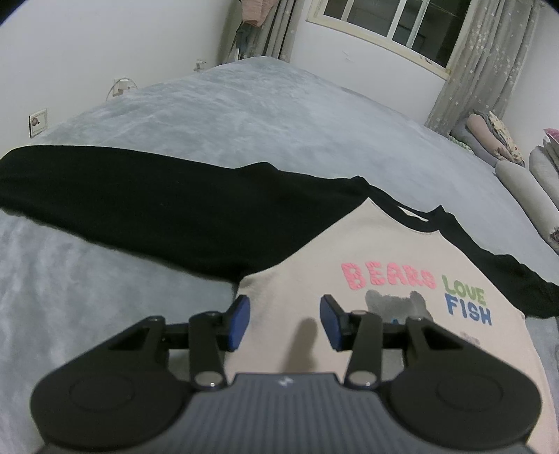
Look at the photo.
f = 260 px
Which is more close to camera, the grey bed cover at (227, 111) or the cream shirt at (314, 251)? the cream shirt
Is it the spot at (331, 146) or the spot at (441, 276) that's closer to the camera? the spot at (441, 276)
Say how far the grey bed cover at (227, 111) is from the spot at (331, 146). 19.1 cm
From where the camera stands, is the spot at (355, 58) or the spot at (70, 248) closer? the spot at (70, 248)
